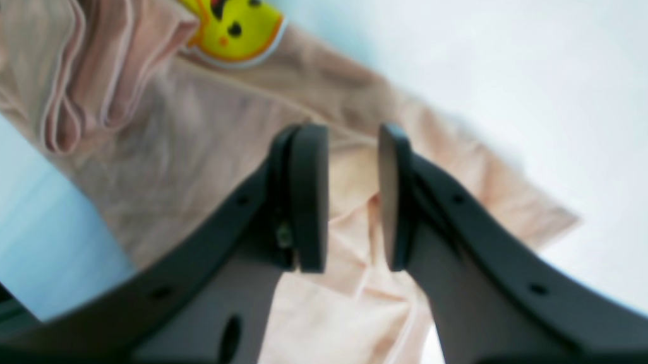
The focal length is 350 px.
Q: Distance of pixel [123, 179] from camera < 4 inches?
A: No
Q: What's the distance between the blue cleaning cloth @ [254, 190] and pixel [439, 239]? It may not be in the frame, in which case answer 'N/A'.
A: N/A
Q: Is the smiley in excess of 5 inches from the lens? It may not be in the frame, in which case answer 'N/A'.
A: Yes
